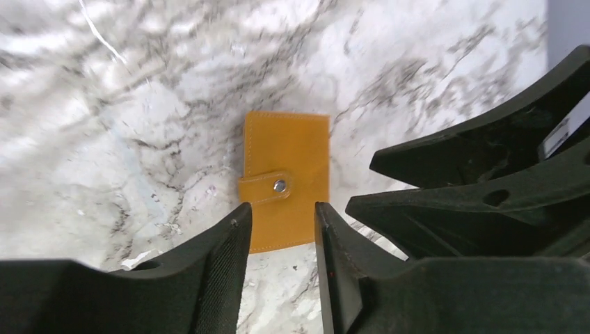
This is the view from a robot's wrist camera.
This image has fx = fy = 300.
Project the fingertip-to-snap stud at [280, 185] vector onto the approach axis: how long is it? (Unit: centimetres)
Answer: 5.3 cm.
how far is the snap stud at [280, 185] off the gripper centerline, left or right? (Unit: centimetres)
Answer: 0.5 cm to the left.
